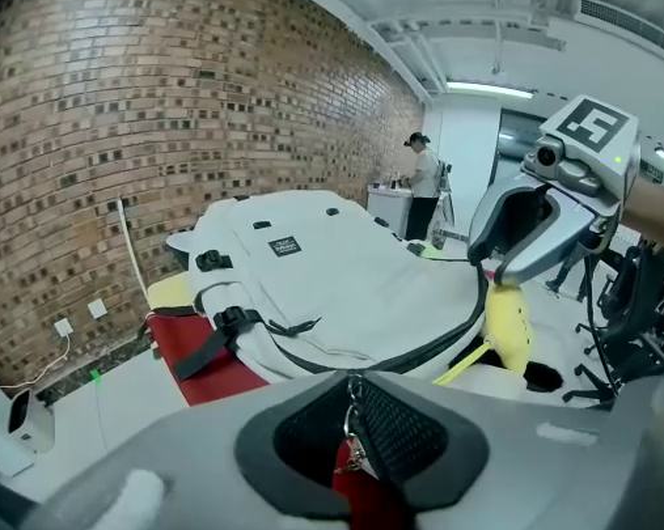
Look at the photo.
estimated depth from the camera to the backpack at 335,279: 26.9 cm
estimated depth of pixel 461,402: 5.5 cm
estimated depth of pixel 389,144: 241.1 cm
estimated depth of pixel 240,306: 21.8 cm
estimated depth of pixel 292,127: 133.2 cm
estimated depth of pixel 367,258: 31.2 cm
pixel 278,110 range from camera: 119.1 cm
